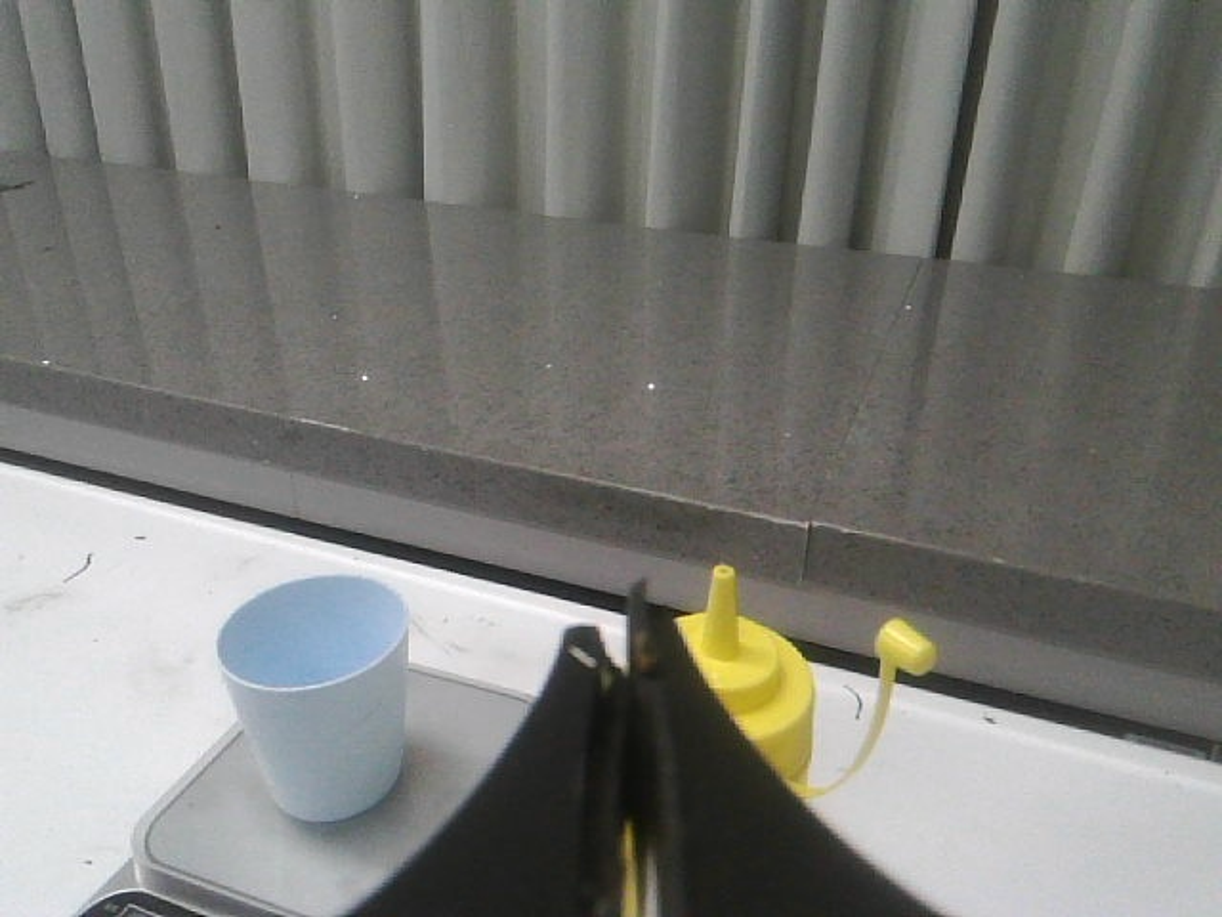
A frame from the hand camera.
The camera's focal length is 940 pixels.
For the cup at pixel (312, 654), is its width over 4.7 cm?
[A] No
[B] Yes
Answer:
B
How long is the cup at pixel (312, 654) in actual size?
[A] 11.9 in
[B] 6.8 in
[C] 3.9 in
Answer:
C
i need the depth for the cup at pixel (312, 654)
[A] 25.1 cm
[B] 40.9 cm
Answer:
B
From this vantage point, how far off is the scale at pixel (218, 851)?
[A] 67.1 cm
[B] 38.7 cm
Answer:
B
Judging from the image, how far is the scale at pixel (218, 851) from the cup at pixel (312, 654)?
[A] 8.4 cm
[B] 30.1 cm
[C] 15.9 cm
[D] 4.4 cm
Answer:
A
